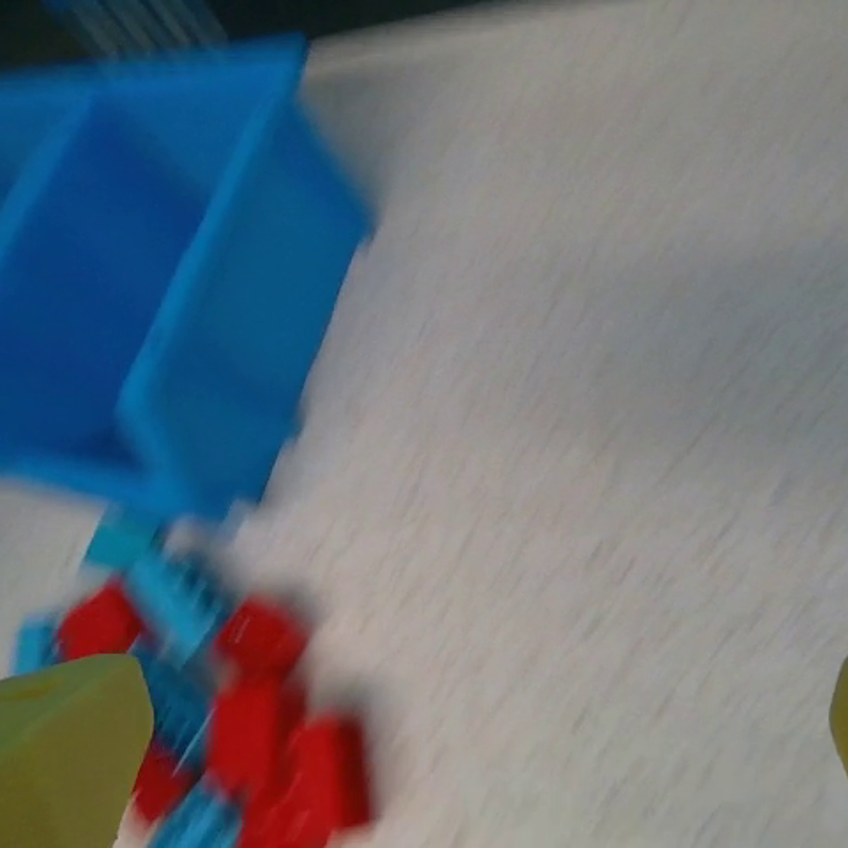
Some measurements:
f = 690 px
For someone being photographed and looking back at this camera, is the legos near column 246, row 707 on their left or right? right
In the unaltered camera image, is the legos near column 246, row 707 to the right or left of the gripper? left
